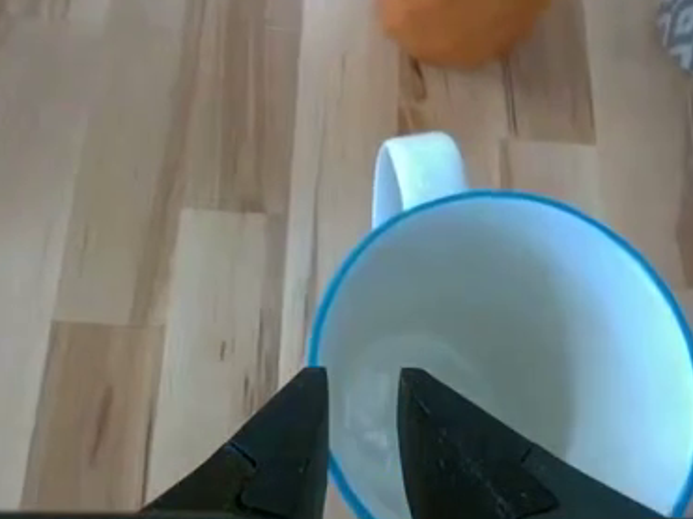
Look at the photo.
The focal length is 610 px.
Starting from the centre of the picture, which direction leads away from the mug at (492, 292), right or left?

left

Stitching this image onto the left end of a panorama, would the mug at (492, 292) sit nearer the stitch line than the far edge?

yes

